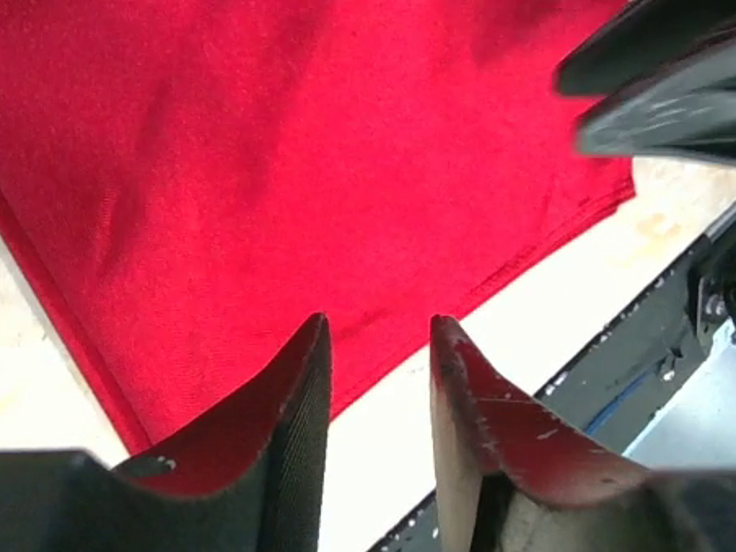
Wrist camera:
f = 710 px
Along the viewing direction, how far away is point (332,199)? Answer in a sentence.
From where the picture was taken, point (332,199) is about 22.5 centimetres away.
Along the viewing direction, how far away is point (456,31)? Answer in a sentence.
From where the picture was taken, point (456,31) is about 22.9 centimetres away.
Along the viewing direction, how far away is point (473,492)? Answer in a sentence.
From where the picture was taken, point (473,492) is about 8.2 centimetres away.
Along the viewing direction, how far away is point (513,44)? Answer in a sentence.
From where the picture was taken, point (513,44) is about 25.0 centimetres away.
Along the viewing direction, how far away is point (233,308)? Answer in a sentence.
From where the picture was taken, point (233,308) is about 21.8 centimetres away.
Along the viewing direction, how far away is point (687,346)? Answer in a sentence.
From where the picture was taken, point (687,346) is about 45.8 centimetres away.
